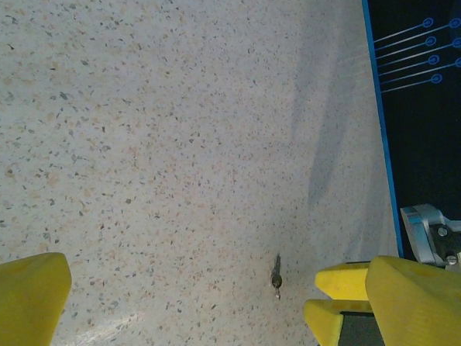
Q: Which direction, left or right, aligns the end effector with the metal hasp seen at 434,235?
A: Right, no doubt.
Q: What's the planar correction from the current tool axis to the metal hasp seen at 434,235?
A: The gripper should go 6.1 in to the right and 2.8 in down.
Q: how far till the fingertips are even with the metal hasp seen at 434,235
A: 4.0 in ahead.
